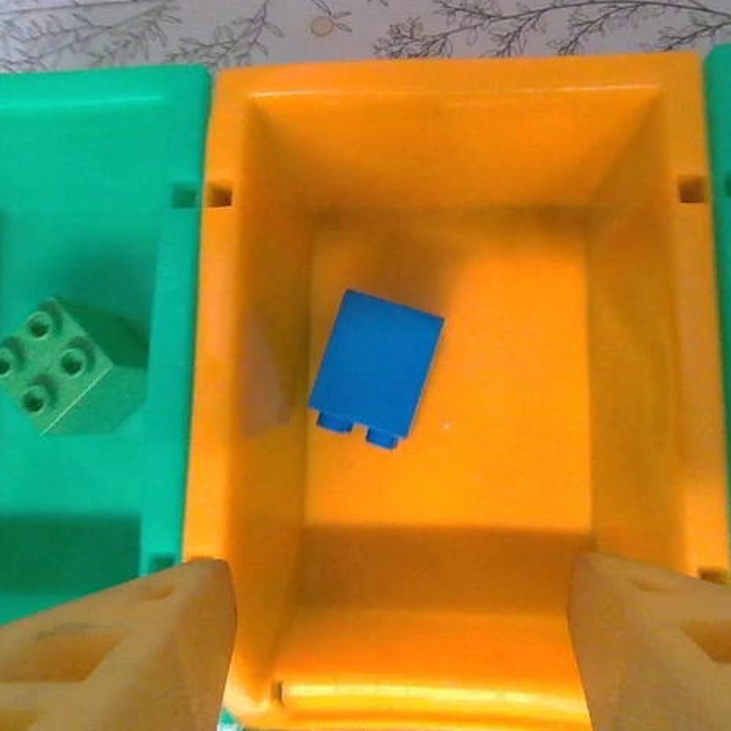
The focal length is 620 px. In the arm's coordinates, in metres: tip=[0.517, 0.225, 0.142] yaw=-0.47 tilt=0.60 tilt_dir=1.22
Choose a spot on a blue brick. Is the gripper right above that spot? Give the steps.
Blue brick: at (376, 370)
Spot straight below the gripper: (426, 511)
Gap right in the picture ≈ -0.013 m
Gap up in the picture ≈ 0.045 m
Picture right, in the arm's axes = (cos(yaw), sin(yaw)) = (cos(-0.47), sin(-0.47)) = (0.892, -0.453)
Picture up, in the arm's axes = (-sin(yaw), cos(yaw)) = (0.453, 0.892)
Move = gap right × picture right + gap up × picture up = -0.013 × (0.892, -0.453) + 0.045 × (0.453, 0.892) = (0.009, 0.046) m
Target = tip + move = (0.517, 0.225) + (0.009, 0.046) = (0.526, 0.271) m
Distance to move = √(0.009² + 0.046²) = 0.047 m
Lined up (within 0.02 m)? 0.047 ≥ 0.02, so no
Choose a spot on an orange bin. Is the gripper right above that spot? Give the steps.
Orange bin: at (642, 291)
Spot straight below the gripper: (426, 511)
Gap right in the picture ≈ 0.061 m
Gap up in the picture ≈ 0.061 m
Picture right, in the arm's axes = (cos(yaw), sin(yaw)) = (cos(-0.47), sin(-0.47)) = (0.892, -0.453)
Picture up, in the arm's axes = (-sin(yaw), cos(yaw)) = (0.453, 0.892)
Move = gap right × picture right + gap up × picture up = 0.061 × (0.892, -0.453) + 0.061 × (0.453, 0.892) = (0.082, 0.027) m
Target = tip + move = (0.517, 0.225) + (0.082, 0.027) = (0.599, 0.252) m
Distance to move = √(0.082² + 0.027²) = 0.086 m
Lined up (within 0.02 m)? 0.086 ≥ 0.02, so no
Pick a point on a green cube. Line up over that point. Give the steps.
Green cube: at (63, 367)
Spot straight below the gripper: (426, 511)
Gap right in the picture ≈ -0.108 m
Gap up in the picture ≈ 0.049 m
Picture right, in the arm's axes = (cos(yaw), sin(yaw)) = (cos(-0.47), sin(-0.47)) = (0.892, -0.453)
Picture up, in the arm's axes = (-sin(yaw), cos(yaw)) = (0.453, 0.892)
Move = gap right × picture right + gap up × picture up = -0.108 × (0.892, -0.453) + 0.049 × (0.453, 0.892) = (-0.074, 0.093) m
Target = tip + move = (0.517, 0.225) + (-0.074, 0.093) = (0.443, 0.318) m
Distance to move = √((-0.074)² + 0.093²) = 0.119 m
Lined up to begin with (within 0.02 m)? 0.119 ≥ 0.02, so no
